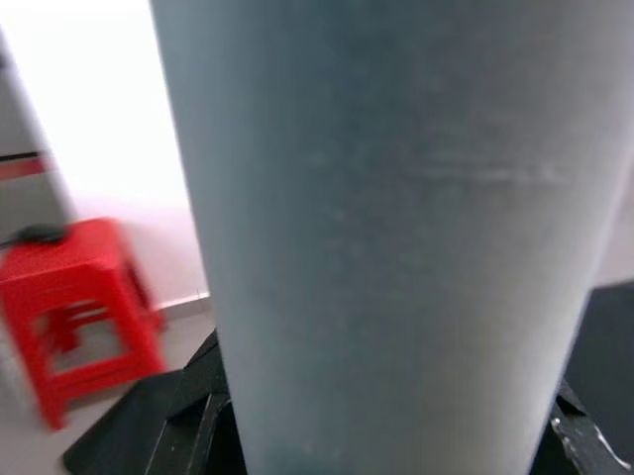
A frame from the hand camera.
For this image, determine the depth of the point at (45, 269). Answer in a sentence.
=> In camera coordinates, the point at (45, 269) has a depth of 87.0cm.
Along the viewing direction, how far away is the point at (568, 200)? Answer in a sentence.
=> The distance from the camera to the point at (568, 200) is 4.3cm.
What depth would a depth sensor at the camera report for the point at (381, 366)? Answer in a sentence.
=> The image puts the point at (381, 366) at a depth of 5.1cm.
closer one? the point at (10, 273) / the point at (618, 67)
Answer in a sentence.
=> In this photo, of the point at (10, 273) and the point at (618, 67), the one closer to the camera is the point at (618, 67).
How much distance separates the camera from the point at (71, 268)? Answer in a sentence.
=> The image puts the point at (71, 268) at a depth of 86.3cm.
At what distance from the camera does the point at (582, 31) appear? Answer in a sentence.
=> Looking through the camera, the point at (582, 31) is about 3.6cm away.
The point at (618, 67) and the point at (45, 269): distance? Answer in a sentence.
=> In the real scene, the point at (618, 67) and the point at (45, 269) are separated by 104.7cm, point to point.
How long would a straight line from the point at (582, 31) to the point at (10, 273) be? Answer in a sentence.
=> From the point at (582, 31) to the point at (10, 273) it is 109.0cm.
